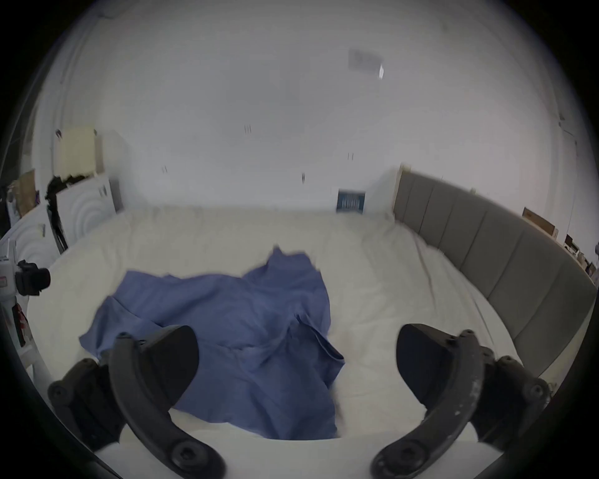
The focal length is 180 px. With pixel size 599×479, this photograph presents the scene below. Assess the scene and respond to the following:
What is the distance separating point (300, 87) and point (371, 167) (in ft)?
2.11

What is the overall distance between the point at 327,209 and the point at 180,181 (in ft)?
3.33

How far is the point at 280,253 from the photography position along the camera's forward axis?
55.2 cm

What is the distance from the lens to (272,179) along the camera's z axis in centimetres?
101.3

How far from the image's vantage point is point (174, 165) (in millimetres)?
934

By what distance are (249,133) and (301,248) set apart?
758 mm

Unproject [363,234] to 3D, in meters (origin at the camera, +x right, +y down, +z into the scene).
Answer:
(0.278, -0.024, 0.744)

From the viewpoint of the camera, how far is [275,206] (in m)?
1.09

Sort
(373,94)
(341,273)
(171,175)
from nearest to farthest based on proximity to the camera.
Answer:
(341,273) < (373,94) < (171,175)

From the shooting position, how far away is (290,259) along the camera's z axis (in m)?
0.53

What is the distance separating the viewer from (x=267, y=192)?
3.439 feet

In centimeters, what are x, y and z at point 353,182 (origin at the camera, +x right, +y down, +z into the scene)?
(33.0, -35.3, 102.5)

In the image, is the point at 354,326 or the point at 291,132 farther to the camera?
the point at 291,132

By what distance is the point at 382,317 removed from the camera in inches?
14.14

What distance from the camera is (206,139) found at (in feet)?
2.88

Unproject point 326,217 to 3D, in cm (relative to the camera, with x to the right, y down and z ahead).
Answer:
(13.9, -11.9, 92.1)

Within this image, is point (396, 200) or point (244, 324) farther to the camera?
point (396, 200)

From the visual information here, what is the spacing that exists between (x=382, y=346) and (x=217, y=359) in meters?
0.32

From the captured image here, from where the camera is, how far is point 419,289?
430 millimetres

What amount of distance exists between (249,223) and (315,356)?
65.4 centimetres

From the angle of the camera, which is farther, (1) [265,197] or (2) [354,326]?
(1) [265,197]

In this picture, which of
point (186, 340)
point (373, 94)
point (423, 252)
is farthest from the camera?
point (373, 94)

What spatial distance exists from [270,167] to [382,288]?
2.871ft
